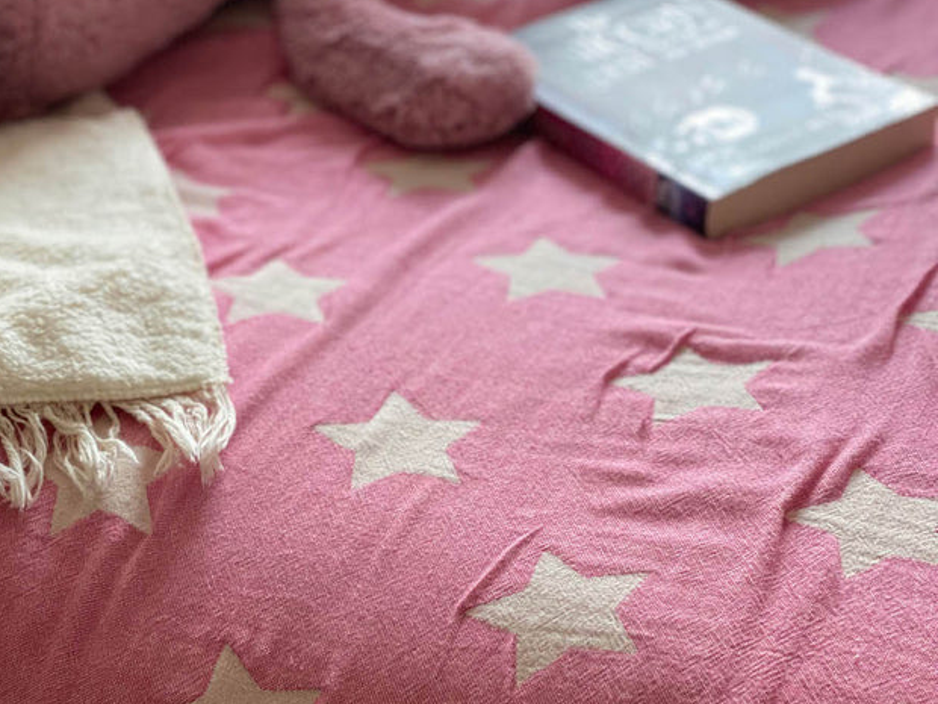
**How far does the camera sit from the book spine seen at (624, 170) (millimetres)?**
About 1046 mm from the camera.

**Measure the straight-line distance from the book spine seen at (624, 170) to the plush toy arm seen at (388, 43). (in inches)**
approx 6.2 in

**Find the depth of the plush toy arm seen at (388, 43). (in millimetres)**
The camera is 1110 mm from the plush toy arm seen at (388, 43).

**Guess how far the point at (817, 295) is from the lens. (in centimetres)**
Depth: 94.4 cm.

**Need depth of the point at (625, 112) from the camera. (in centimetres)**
Roughly 107.6 cm.

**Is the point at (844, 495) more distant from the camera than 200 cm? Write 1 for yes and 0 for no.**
0

